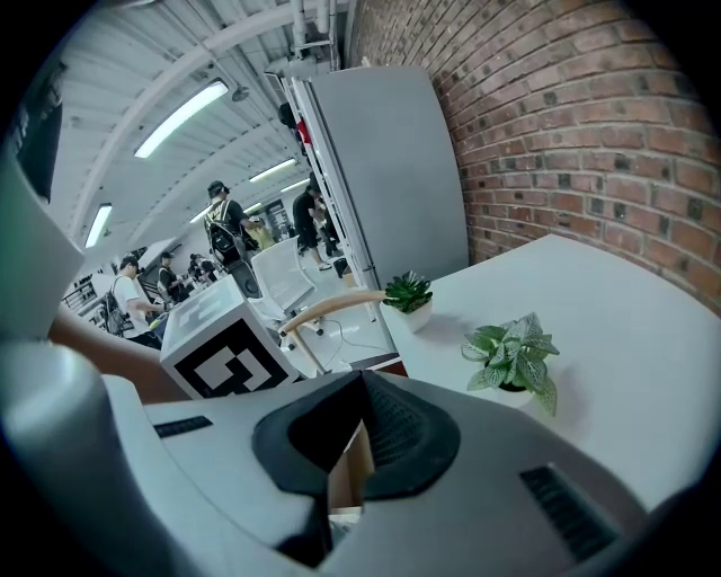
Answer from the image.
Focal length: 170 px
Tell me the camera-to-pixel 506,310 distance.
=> around 0.222 m
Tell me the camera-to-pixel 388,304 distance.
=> around 0.257 m
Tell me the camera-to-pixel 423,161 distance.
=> around 0.581 m
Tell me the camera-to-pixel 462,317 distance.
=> around 0.249 m
